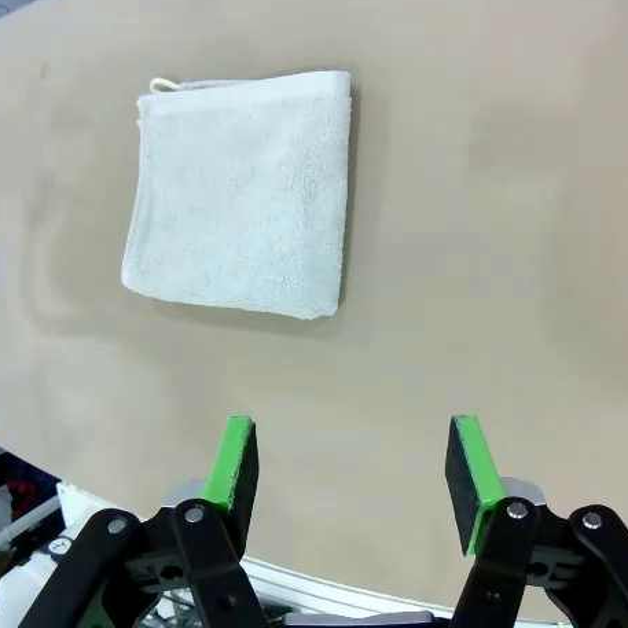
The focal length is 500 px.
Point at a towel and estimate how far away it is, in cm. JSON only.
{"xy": [237, 226], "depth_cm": 39.1}
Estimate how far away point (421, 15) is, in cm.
31.6
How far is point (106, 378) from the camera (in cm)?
47.4
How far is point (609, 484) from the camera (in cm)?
32.9
